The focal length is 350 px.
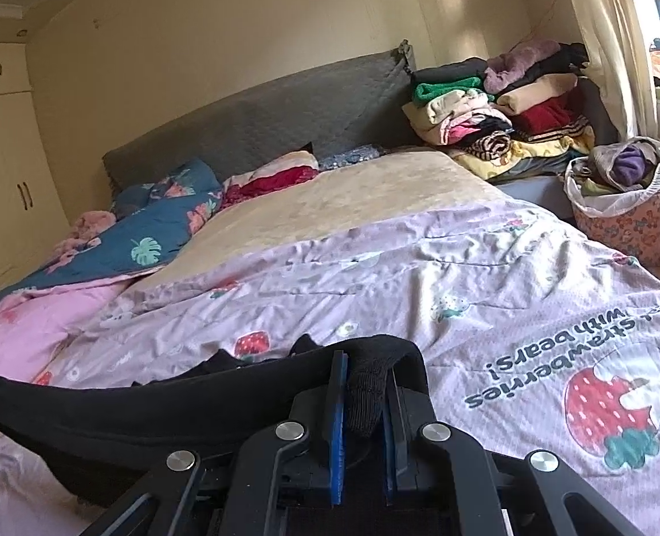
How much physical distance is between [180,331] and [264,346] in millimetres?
210

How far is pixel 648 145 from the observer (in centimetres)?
92.5

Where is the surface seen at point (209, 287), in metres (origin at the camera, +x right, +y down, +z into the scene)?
(-0.258, 0.041, 0.725)

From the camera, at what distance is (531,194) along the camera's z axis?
1380mm

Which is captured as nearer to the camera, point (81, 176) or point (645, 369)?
point (645, 369)

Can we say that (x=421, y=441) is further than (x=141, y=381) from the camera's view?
No

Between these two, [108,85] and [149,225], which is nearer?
[149,225]

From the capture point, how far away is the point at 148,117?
2.116 metres

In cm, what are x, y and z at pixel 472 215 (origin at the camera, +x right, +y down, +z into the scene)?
(28.9, -11.0, 67.1)

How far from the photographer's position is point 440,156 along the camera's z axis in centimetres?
137.5

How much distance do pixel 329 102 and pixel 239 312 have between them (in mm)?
1672

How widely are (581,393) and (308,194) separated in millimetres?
1268

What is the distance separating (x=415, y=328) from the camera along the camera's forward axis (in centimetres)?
41.7

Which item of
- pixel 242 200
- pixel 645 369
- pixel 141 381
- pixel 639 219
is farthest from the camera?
pixel 242 200

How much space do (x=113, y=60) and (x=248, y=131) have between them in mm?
1397

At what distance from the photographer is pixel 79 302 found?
33.93 inches

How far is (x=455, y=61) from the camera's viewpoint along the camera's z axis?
194.6cm

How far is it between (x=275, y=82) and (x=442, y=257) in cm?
188.1

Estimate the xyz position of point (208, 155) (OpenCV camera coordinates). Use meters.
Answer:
(-0.760, -0.695, 2.020)

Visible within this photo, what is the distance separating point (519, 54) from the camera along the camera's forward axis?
1347 millimetres

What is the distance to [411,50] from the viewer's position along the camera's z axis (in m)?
1.769

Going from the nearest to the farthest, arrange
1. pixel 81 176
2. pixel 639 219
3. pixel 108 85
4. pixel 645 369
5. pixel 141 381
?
pixel 645 369
pixel 141 381
pixel 639 219
pixel 108 85
pixel 81 176

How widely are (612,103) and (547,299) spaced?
1.476 m
